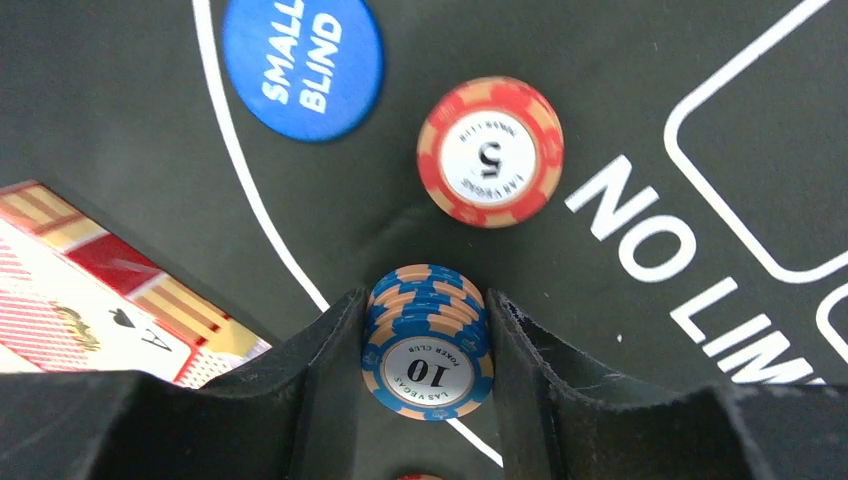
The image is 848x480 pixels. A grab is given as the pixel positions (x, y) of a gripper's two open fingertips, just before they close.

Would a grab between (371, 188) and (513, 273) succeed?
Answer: No

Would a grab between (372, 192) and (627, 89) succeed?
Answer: Yes

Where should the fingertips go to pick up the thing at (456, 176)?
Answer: [[391, 131], [596, 170]]

